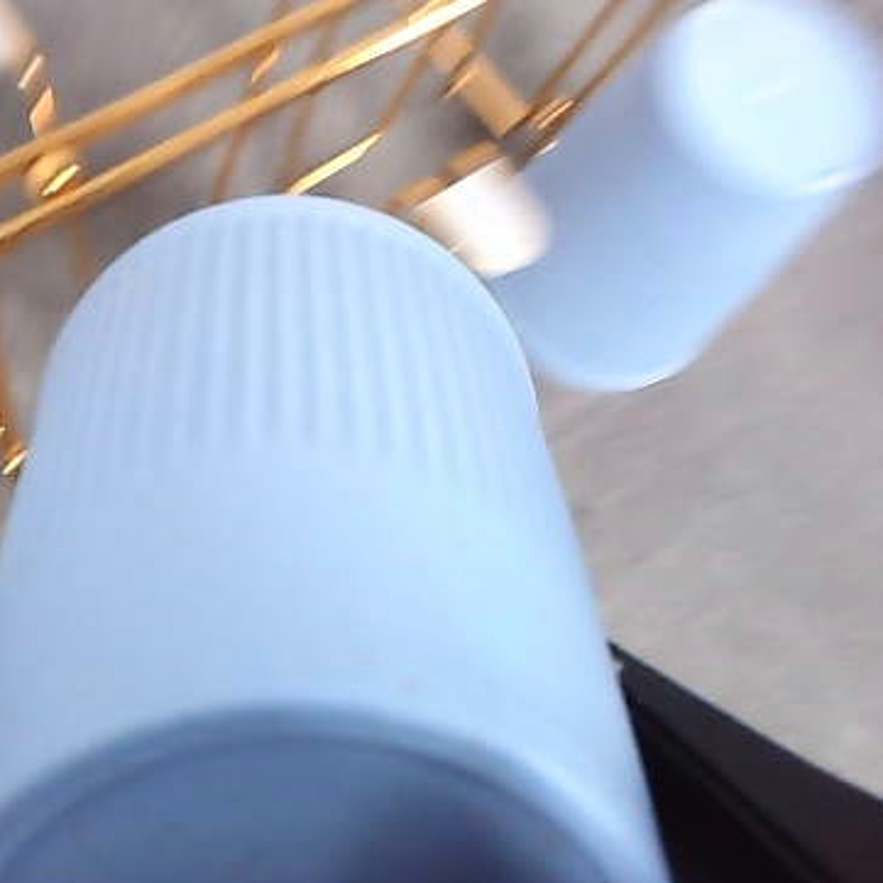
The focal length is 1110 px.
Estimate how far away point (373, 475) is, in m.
0.093
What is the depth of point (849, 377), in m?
0.426
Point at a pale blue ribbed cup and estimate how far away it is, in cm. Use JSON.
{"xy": [698, 169], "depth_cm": 27.1}
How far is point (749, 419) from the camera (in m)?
0.415
